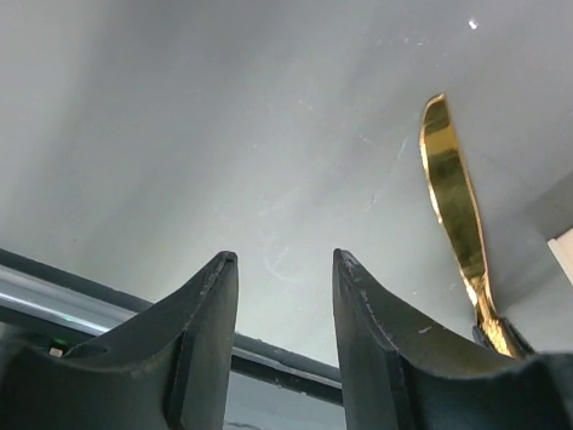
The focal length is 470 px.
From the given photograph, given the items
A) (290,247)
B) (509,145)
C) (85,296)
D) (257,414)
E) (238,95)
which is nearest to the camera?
(238,95)

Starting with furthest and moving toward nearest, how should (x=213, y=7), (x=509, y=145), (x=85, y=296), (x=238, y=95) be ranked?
(x=85, y=296) → (x=509, y=145) → (x=238, y=95) → (x=213, y=7)

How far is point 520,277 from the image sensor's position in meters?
0.285

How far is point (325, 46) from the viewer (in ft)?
0.623

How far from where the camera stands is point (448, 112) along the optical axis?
211mm

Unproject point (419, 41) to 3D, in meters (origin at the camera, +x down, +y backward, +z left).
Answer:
(-0.070, -0.189, -0.054)

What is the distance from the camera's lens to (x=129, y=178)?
0.755 feet

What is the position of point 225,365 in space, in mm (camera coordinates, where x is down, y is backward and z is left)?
(37, -119, 15)

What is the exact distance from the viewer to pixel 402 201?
0.802ft

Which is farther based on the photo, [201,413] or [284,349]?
[284,349]

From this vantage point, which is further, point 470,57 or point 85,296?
point 85,296

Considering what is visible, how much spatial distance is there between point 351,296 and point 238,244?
6.40 inches

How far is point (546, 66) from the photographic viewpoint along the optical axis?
19.8 centimetres

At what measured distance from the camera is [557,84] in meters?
0.203

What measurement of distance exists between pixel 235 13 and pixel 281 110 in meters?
0.046

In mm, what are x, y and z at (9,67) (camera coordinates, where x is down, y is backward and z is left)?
(-61, -191, 115)

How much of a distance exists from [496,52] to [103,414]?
199mm

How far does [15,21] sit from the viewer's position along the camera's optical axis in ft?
0.588

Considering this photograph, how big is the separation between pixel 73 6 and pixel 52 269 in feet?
0.513

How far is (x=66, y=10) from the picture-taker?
0.177 metres

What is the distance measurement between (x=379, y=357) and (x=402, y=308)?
0.028 m

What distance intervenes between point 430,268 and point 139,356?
0.234 meters
